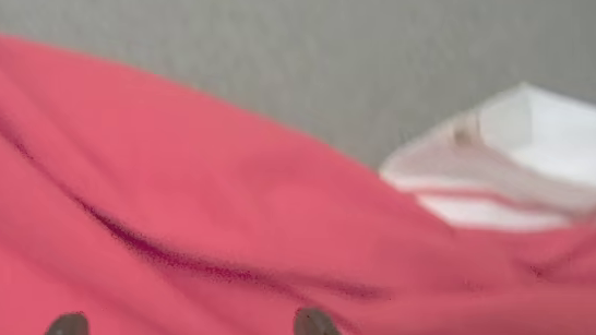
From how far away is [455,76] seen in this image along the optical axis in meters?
0.27

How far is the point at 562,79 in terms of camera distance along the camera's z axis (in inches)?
11.78

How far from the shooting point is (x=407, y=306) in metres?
0.18

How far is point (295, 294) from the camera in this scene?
171mm

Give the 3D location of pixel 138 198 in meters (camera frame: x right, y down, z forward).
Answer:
(-0.051, 0.009, 0.168)

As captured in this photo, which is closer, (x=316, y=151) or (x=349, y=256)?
(x=349, y=256)

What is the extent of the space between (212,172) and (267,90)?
65 millimetres

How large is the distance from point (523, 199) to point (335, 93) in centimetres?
8.4

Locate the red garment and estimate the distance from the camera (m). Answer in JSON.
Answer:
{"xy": [200, 181], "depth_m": 0.175}

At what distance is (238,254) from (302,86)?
95 mm

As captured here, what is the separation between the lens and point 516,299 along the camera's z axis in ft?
0.62

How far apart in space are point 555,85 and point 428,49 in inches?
2.66

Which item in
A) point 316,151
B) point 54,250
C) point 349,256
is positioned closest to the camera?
point 54,250

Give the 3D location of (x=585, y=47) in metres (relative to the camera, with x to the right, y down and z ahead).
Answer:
(0.144, -0.058, 0.319)

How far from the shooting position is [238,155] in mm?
185

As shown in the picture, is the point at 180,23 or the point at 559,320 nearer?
the point at 559,320

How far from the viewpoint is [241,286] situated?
0.549 ft

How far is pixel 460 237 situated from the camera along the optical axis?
197 mm
